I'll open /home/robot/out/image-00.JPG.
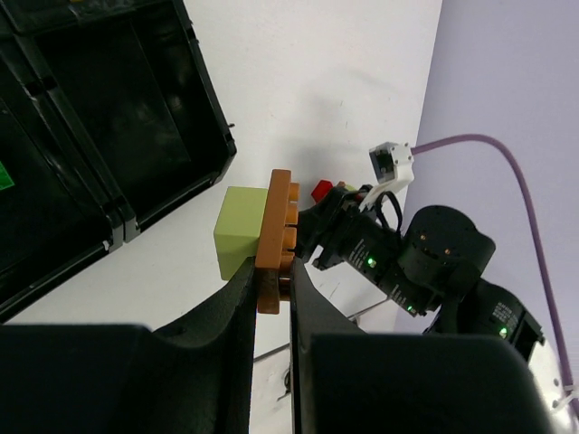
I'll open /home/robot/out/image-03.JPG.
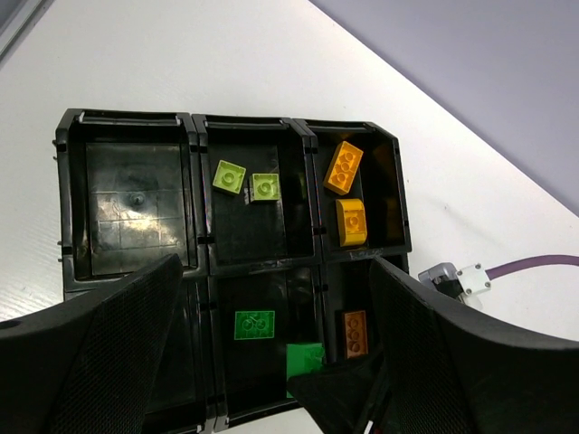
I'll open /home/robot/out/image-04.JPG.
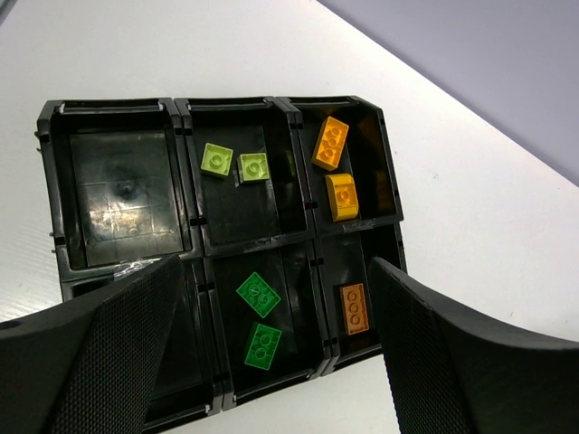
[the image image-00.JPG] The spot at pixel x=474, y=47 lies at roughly 70.5 cm from the camera.
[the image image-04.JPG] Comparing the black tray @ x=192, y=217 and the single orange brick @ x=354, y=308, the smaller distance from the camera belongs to the black tray.
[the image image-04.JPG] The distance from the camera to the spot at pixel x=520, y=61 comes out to 48.3 cm.
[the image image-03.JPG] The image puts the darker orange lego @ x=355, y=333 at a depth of 47.0 cm.
